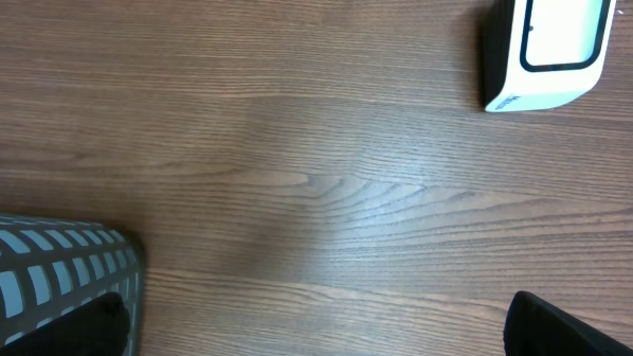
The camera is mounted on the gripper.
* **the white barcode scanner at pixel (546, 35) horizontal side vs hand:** right
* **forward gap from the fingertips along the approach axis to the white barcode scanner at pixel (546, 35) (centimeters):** 27
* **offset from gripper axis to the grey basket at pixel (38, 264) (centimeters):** left 15 and down 6
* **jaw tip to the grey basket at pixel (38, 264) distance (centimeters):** 19
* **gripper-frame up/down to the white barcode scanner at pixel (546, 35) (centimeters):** up 6
